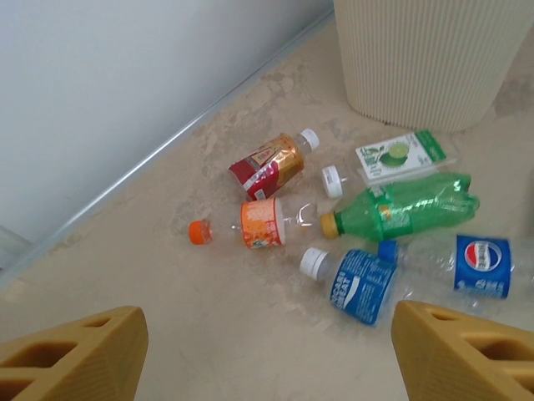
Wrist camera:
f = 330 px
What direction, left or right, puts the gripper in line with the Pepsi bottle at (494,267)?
right
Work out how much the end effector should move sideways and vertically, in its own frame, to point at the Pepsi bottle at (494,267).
right: 19.9 centimetres, down: 10.5 centimetres
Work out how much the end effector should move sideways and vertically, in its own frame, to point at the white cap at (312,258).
right: 4.8 centimetres, down: 13.3 centimetres
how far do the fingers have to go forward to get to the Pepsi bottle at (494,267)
15.7 centimetres
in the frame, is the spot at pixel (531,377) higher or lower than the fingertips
lower
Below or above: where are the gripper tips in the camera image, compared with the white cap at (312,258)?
below
